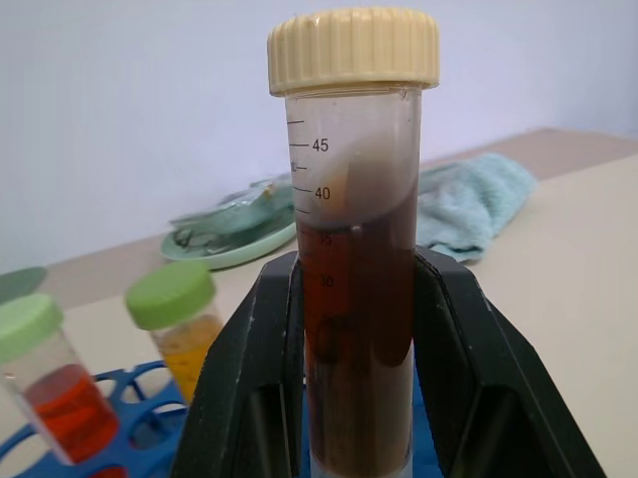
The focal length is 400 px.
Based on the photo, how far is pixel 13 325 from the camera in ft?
0.49

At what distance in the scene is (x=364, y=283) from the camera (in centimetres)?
8.0

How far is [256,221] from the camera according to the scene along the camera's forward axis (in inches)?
18.20

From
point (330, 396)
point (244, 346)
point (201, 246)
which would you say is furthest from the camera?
point (201, 246)

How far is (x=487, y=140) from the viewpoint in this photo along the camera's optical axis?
630 millimetres

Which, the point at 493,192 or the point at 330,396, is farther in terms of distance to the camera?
the point at 493,192

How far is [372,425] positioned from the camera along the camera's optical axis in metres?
0.09

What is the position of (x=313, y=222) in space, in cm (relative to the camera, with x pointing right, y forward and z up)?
(-0.1, 8.1, 0.3)

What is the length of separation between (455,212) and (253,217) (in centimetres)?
22.0

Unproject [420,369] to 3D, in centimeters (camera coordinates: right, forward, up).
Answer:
(2.1, 8.5, -2.8)

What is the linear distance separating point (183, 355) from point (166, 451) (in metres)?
0.05

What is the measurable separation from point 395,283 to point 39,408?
0.16m

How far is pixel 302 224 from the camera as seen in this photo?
84 mm

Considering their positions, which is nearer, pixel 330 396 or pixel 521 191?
pixel 330 396

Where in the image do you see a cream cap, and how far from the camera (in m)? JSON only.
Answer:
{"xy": [353, 51], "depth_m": 0.065}

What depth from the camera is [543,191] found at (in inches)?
16.88

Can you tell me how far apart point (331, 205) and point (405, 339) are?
0.04m

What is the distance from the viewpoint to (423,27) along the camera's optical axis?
69mm
